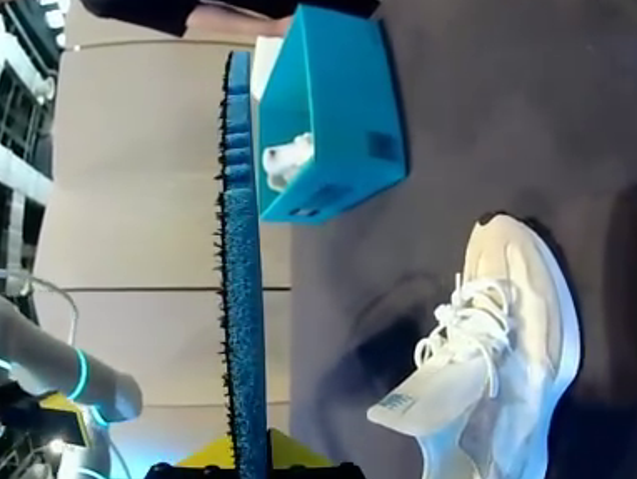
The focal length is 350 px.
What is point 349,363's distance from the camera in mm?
628

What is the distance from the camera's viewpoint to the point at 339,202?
626 millimetres

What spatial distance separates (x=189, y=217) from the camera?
173.4 centimetres

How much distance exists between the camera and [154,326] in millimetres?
1593

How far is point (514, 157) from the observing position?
0.30m

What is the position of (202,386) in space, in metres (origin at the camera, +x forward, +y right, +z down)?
(1.793, -0.650, 0.830)

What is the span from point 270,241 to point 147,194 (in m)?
0.71

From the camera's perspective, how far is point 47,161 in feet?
14.08

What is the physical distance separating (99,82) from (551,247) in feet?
6.90

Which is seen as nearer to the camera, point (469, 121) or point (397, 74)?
point (469, 121)

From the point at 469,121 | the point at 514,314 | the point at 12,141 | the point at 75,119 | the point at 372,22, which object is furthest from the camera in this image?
the point at 12,141

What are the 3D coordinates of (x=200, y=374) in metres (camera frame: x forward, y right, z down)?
(1.766, -0.645, 0.745)

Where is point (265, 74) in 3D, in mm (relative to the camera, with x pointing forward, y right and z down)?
(1746, -244, -904)

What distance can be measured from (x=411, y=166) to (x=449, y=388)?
0.34m

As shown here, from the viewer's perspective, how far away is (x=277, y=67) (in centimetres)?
65.9

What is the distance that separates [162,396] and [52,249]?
1.05 meters

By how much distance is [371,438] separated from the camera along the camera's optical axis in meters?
0.51

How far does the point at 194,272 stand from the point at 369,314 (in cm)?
128.8

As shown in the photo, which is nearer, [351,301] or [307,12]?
[307,12]

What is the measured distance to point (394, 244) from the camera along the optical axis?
1.690 ft

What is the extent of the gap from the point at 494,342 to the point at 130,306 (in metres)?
1.69

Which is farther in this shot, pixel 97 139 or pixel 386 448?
pixel 97 139

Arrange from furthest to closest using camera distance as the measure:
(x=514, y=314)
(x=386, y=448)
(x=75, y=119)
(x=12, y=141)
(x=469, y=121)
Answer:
(x=12, y=141), (x=75, y=119), (x=386, y=448), (x=469, y=121), (x=514, y=314)
